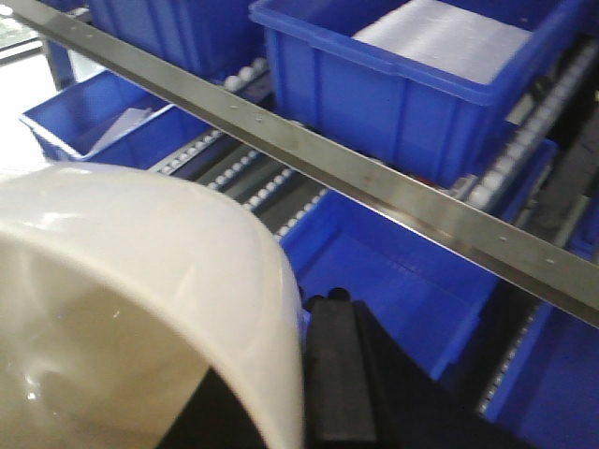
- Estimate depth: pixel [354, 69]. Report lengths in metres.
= 0.626
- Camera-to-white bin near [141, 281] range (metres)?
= 0.082
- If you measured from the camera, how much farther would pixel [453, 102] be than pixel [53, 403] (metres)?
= 0.412
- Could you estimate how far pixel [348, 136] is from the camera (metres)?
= 0.716
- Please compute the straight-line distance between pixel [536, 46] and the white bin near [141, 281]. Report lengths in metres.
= 0.651
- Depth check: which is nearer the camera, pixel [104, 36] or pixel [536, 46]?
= pixel [536, 46]
